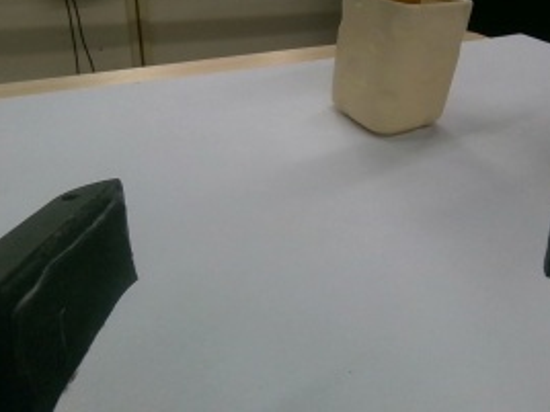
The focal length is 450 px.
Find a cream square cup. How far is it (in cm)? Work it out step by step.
Pixel: (397, 58)
Edge pixels: (389, 133), (406, 5)
Size in pixels = √((406 - 389)² + (133 - 5)²) = 129 px
Real size ≈ 10.1 cm
Depth = focal length × real size / size in pixels = 450 × 10.1 / 129 = 35.2 cm
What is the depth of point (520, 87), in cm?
49.9
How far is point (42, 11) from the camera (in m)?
1.28
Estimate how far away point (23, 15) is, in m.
1.26
